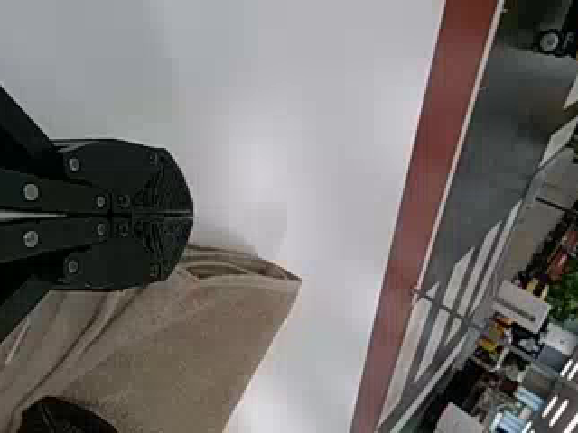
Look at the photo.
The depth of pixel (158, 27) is 22.2 cm.
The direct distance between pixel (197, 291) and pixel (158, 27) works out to 18.0 cm.
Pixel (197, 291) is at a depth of 30.3 cm.
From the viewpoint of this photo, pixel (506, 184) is 461.2 cm away.
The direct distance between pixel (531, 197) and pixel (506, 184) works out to 196.1 cm.
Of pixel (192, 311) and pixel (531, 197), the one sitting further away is pixel (531, 197).
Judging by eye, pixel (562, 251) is 808.1 cm from the camera.
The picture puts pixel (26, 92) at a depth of 19.4 cm.
